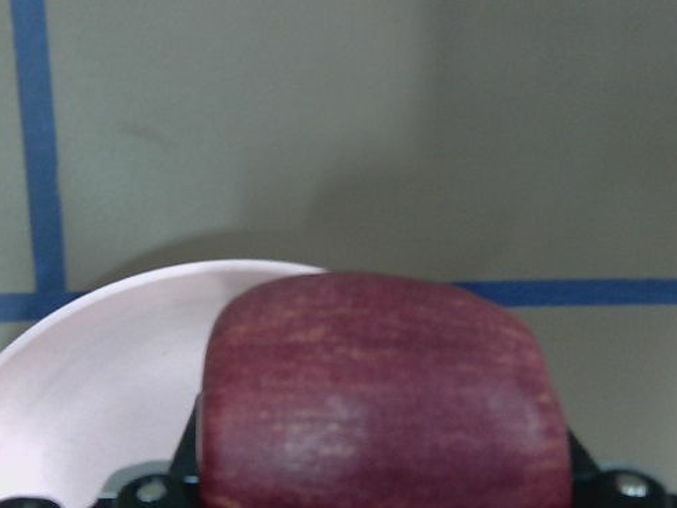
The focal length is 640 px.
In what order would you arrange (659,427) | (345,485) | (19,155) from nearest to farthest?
(345,485) < (19,155) < (659,427)

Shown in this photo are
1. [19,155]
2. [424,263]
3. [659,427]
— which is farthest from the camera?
[659,427]

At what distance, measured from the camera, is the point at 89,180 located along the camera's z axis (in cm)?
20.9

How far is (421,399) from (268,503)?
0.103 ft

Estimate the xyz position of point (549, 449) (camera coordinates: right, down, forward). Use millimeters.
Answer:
(37, 34, 113)

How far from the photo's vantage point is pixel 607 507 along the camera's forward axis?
10.3 centimetres

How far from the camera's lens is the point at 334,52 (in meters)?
0.210

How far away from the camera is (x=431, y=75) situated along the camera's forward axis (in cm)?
21.5

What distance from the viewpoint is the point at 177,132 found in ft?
0.687

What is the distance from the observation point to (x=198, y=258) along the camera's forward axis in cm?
22.0

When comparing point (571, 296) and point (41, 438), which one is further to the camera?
point (571, 296)

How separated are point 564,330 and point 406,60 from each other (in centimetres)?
11.6

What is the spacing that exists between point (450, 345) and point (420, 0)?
0.134 meters

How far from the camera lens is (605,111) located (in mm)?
226

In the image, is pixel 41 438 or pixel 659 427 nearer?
pixel 41 438

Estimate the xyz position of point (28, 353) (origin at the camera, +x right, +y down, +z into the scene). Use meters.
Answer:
(-0.098, 0.031, 0.198)

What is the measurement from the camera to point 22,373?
0.664 feet

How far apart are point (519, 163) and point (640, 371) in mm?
99

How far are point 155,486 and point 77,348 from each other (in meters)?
0.117

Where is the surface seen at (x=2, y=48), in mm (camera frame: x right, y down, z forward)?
(-104, -64, 197)

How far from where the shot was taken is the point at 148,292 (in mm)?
202

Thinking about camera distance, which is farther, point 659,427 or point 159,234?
point 659,427

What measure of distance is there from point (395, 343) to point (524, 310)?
136mm
